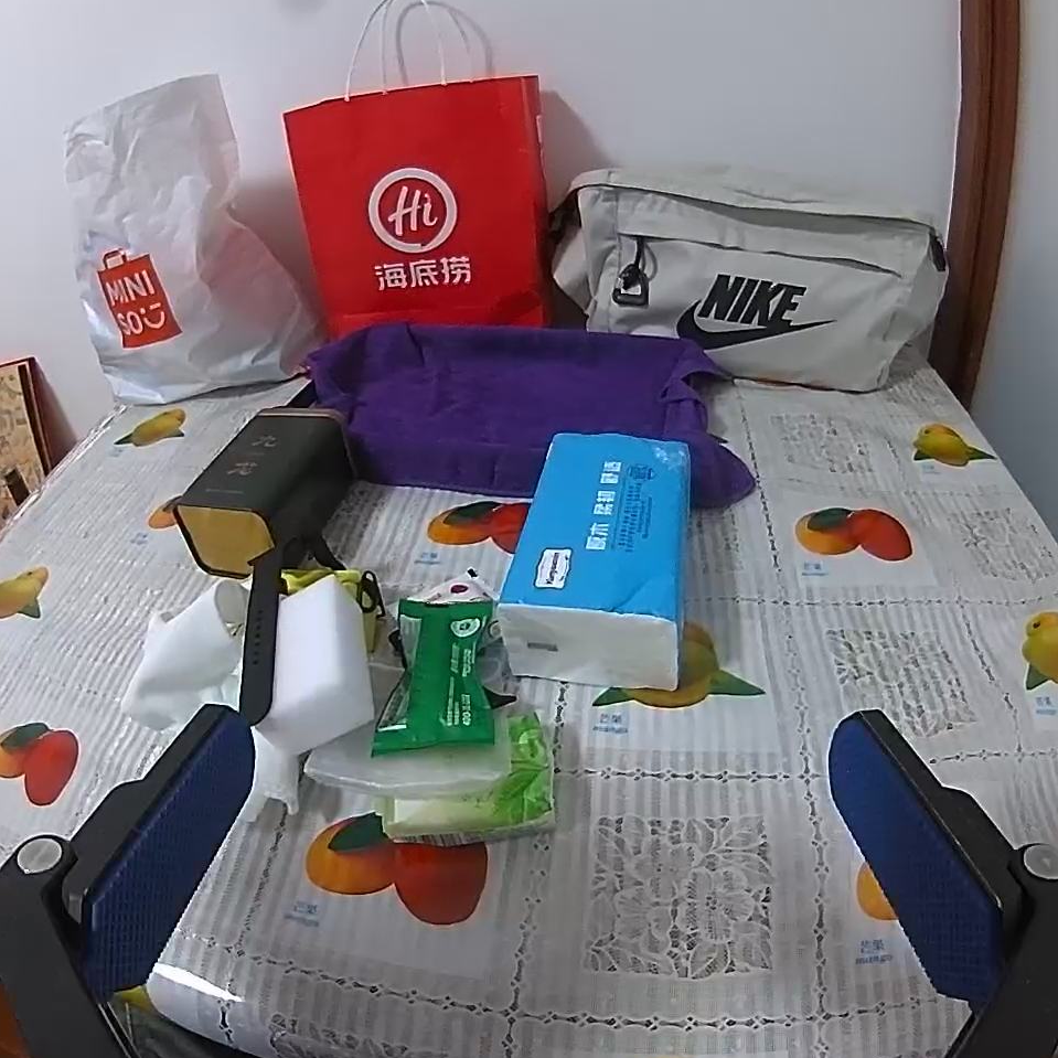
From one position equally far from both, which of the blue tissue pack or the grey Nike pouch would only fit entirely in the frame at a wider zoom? The grey Nike pouch.
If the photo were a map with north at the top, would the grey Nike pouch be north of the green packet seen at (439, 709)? Yes.
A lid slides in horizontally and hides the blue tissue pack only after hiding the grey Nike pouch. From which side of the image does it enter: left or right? Right.
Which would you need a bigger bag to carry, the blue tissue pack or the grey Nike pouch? The grey Nike pouch.
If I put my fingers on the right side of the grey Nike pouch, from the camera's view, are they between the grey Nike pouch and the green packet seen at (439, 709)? No.
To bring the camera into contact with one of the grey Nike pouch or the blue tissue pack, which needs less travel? The blue tissue pack.
